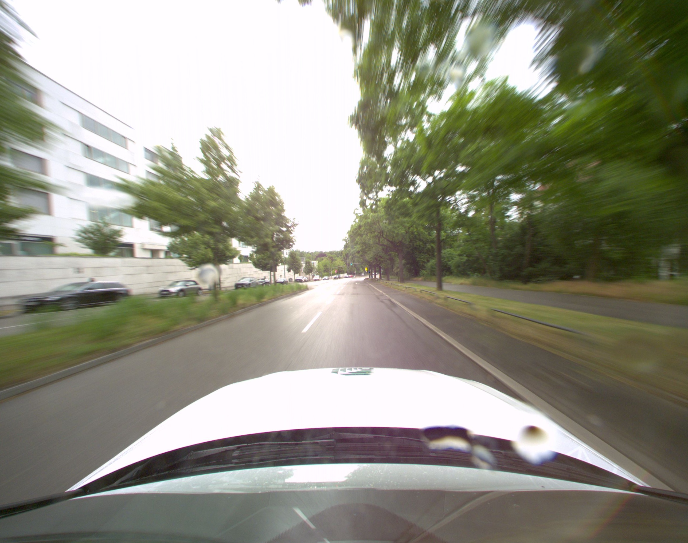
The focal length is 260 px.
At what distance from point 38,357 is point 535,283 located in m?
20.7

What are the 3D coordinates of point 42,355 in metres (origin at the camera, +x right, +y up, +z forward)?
(-5.09, -1.40, 4.50)

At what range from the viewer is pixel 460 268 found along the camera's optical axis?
988 inches

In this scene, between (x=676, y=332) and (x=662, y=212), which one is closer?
(x=676, y=332)

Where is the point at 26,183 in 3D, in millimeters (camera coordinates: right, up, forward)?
(-5370, 1464, 4477)

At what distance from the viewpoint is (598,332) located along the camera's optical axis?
4441mm

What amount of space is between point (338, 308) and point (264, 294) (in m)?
5.25

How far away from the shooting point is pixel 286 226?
19894 mm

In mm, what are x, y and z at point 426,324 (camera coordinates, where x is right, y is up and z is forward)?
(2248, -1433, 7042)

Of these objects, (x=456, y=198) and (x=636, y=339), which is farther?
(x=456, y=198)

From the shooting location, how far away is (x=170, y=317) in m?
7.39

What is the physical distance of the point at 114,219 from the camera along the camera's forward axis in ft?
104

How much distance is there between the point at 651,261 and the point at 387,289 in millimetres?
15315

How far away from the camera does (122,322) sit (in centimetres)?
634

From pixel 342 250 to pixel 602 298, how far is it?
46919mm

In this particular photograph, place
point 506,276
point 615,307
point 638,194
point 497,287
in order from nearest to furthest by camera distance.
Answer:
point 638,194 → point 615,307 → point 497,287 → point 506,276

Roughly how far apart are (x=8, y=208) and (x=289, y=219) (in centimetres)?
1376

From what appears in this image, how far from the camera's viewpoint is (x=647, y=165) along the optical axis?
3610 mm

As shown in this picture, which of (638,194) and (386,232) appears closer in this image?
(638,194)

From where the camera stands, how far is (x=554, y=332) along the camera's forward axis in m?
4.85

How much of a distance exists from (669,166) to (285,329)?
783 cm

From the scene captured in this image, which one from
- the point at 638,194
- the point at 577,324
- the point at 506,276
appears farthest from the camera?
the point at 506,276

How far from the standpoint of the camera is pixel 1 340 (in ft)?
17.2
